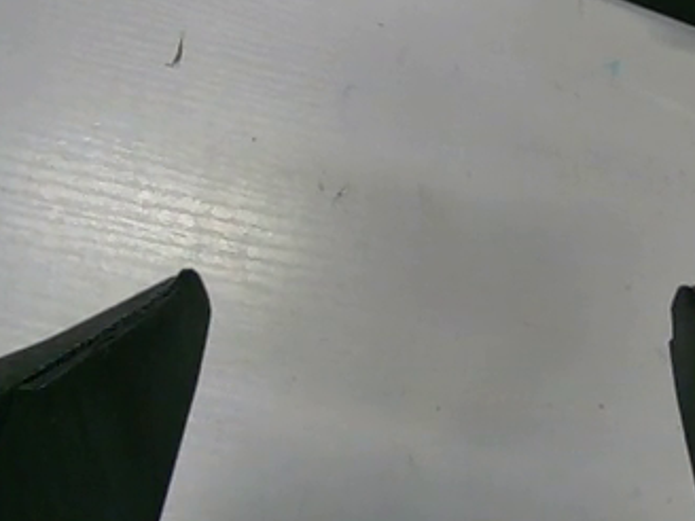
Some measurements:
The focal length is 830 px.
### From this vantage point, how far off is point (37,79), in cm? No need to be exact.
Around 31 centimeters.

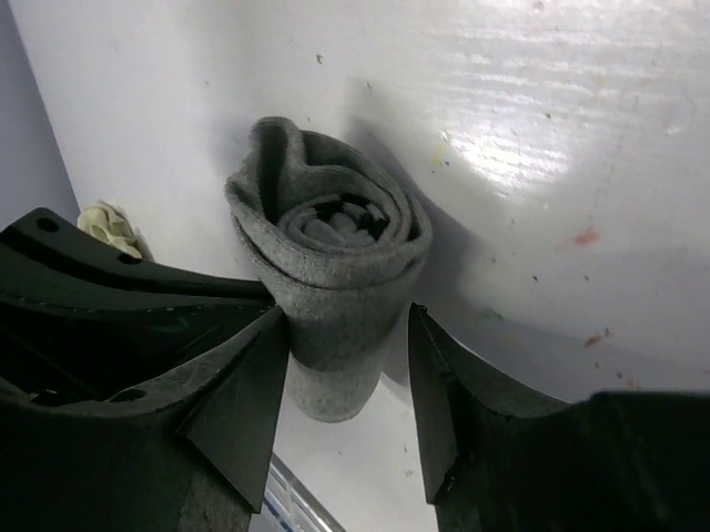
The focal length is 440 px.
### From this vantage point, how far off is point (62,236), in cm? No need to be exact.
Around 17 centimeters.

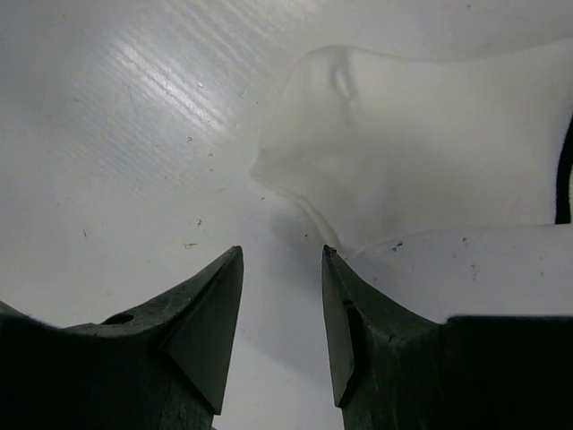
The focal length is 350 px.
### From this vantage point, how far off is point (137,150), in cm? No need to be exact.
Around 17 centimeters.

